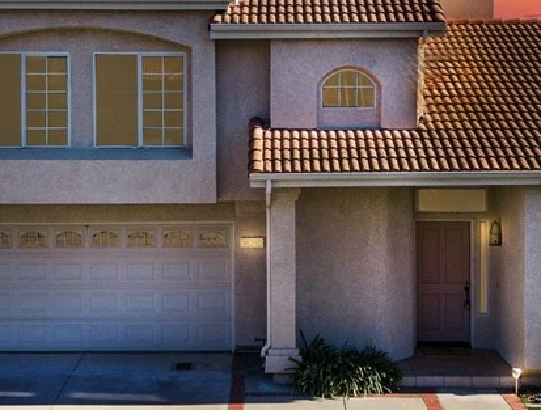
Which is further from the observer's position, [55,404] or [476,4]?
[476,4]

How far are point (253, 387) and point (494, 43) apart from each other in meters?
7.49

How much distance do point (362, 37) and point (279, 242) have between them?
347 cm

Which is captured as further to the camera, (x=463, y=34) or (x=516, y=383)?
(x=463, y=34)

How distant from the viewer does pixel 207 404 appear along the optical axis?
42.8 feet

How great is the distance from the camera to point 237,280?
15281 mm

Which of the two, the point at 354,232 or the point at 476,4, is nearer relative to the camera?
the point at 354,232

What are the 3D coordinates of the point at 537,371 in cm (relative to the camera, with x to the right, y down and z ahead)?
(401, 247, 1360)

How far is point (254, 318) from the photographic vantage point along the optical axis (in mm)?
15361

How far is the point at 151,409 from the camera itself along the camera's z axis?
507 inches

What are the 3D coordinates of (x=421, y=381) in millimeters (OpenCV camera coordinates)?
(2249, 2609, 13607)

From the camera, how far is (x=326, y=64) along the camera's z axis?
14.2 metres

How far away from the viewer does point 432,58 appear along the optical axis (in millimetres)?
15739

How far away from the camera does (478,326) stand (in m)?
15.3

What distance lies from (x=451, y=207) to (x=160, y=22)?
5.62m

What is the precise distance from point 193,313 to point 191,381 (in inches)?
66.7

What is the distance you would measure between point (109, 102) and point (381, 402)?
20.6 feet

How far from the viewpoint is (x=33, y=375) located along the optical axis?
14.4 metres

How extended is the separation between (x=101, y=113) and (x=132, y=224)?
6.63ft

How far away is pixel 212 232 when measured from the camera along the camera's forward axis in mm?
15351

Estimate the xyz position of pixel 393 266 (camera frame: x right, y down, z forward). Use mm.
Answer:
(1959, 962, 14375)
